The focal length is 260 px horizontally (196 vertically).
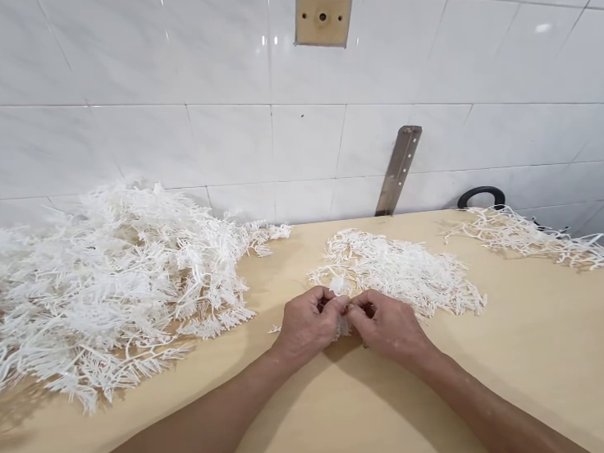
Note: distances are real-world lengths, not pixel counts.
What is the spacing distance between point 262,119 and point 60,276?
0.47 m

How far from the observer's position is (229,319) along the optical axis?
1.294 feet

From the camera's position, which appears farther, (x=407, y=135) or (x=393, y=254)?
(x=407, y=135)

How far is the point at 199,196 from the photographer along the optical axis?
56.2 centimetres

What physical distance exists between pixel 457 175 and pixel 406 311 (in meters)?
0.59

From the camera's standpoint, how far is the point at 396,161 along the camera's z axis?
63.2cm

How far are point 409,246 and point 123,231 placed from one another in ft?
1.85

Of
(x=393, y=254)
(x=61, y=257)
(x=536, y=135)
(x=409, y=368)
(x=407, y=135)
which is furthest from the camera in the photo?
(x=536, y=135)

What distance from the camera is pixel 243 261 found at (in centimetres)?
53.5

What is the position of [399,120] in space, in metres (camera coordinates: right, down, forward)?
(0.208, -0.301, 0.569)

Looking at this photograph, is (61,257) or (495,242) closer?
(61,257)

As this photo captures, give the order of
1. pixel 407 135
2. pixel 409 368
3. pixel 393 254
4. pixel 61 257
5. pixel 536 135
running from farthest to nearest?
pixel 536 135 > pixel 407 135 > pixel 393 254 > pixel 61 257 > pixel 409 368

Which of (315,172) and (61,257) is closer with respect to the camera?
(61,257)

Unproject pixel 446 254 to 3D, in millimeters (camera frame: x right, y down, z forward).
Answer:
(304, 79, 564)

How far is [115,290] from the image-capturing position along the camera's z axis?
1.062ft

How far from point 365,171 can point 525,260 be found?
426 millimetres

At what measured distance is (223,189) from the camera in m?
0.57

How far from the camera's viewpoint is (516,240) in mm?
614

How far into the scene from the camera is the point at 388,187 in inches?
26.77

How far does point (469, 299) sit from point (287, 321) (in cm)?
33.0

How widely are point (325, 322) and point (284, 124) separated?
0.47 meters

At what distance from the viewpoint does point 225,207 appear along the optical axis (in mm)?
599

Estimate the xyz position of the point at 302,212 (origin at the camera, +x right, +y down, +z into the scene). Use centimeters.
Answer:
(0.0, -4.7, 67.1)
